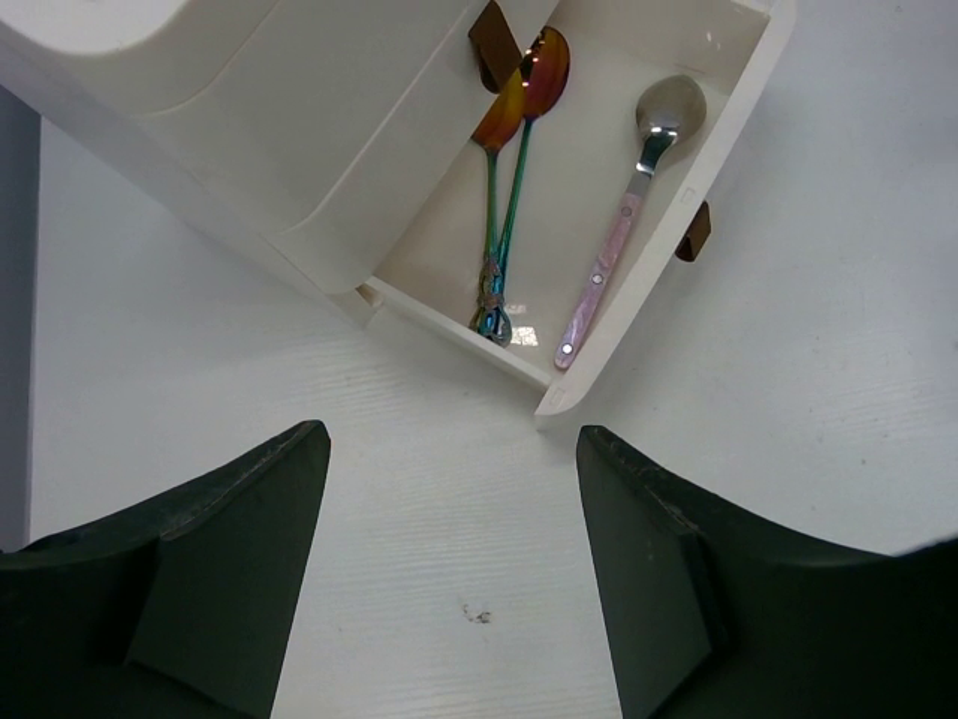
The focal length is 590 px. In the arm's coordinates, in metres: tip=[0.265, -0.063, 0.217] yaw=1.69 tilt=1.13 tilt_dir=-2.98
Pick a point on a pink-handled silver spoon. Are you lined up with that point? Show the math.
Pink-handled silver spoon: pixel (669, 111)
Going straight down, the gripper lands at: (495, 483)
Gap right in the picture: about 0.110 m
Gap up in the picture: about 0.223 m
Picture right, in the arm's axes = (cos(yaw), sin(yaw)) = (cos(1.69), sin(1.69)) = (-0.119, 0.993)
Picture up, in the arm's axes = (-sin(yaw), cos(yaw)) = (-0.993, -0.119)
Move = gap right * picture right + gap up * picture up = 0.110 * (-0.119, 0.993) + 0.223 * (-0.993, -0.119) = (-0.235, 0.083) m
Target = tip + move = (0.265, -0.063) + (-0.235, 0.083) = (0.030, 0.020) m
Distance to move = sqrt((-0.235)^2 + 0.083^2) = 0.249 m
Lined up (within 0.02 m)? 0.249 >= 0.02, so no
